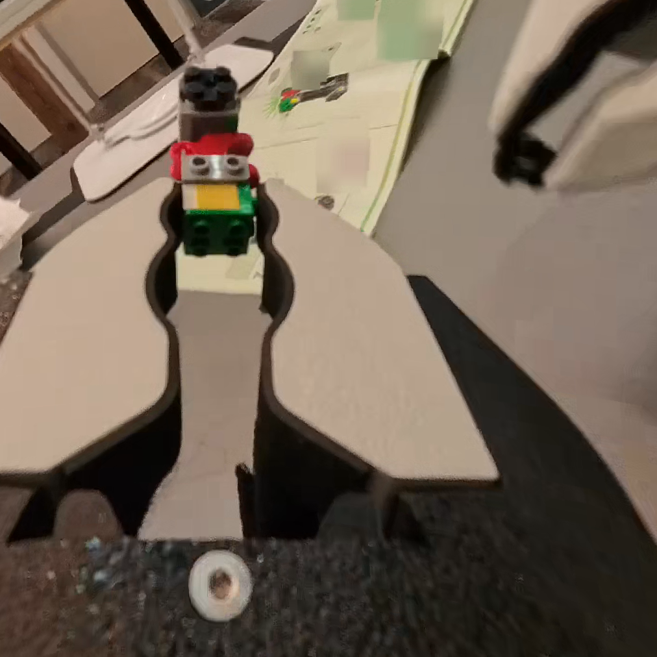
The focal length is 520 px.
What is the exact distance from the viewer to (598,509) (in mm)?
74

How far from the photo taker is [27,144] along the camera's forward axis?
326.7 cm

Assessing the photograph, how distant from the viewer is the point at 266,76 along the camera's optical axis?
42.6 centimetres

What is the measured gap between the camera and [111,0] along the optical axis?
3.032 m

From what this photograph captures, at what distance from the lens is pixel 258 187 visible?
120 millimetres

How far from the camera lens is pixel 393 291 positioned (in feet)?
0.317

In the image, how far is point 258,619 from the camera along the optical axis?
0.054m

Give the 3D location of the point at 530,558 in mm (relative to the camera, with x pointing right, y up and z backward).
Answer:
(20, -22, -68)

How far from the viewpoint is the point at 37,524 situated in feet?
0.205

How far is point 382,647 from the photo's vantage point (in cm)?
5.5
